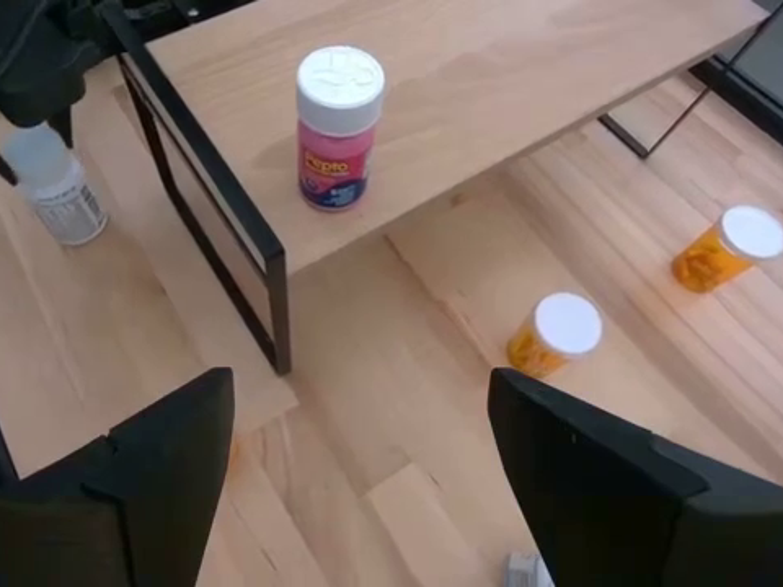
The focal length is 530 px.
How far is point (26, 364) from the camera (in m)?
0.404
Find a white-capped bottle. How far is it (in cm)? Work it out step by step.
Location: (39, 157)
Endpoints: (30, 201), (81, 166)
Size in pixels = sqrt((81 - 30)^2 + (201 - 166)^2) = 62 px
Actual size: about 4.5 cm
Depth = focal length * actual size / size in pixels = 530 * 4.5 / 62 = 38.5 cm
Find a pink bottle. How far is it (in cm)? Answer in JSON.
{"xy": [341, 72], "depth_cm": 23.1}
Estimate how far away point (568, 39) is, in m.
0.355
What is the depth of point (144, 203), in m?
0.468
